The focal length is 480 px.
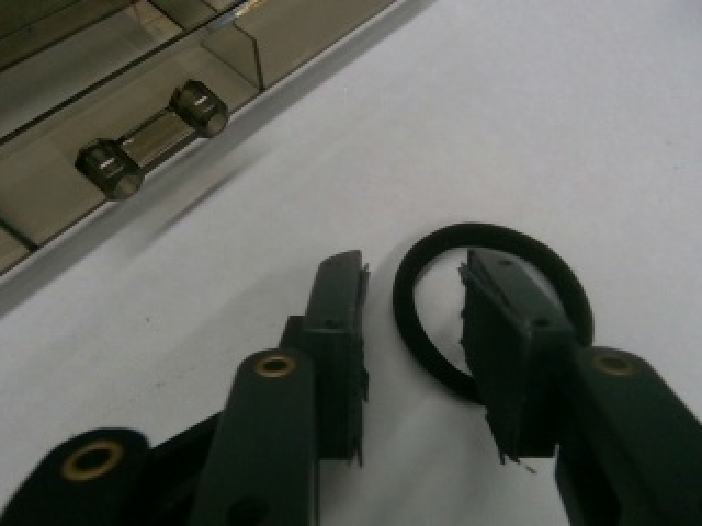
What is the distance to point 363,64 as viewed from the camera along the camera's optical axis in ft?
0.493

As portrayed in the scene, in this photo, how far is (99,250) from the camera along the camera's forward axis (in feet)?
0.390

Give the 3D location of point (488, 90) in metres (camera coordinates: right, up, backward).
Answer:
(0.043, 0.054, -0.149)

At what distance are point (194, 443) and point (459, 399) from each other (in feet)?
0.211

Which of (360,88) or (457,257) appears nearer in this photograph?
(457,257)

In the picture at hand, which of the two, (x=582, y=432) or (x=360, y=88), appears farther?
(x=360, y=88)

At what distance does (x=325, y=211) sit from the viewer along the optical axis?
5.02 inches

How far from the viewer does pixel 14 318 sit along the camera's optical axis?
11.1cm

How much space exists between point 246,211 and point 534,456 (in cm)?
8.8

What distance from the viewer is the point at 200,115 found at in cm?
11.2

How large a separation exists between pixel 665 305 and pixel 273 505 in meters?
0.118

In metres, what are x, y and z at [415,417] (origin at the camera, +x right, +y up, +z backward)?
(0.015, -0.035, -0.107)

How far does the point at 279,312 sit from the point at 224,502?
6.9cm

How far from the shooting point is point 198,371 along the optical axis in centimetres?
10.8

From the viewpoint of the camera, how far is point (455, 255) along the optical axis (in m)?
0.124

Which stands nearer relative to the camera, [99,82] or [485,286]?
[485,286]

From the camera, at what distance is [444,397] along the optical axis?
4.29 inches

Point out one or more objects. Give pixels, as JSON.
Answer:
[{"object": "ring", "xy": [415, 329]}]
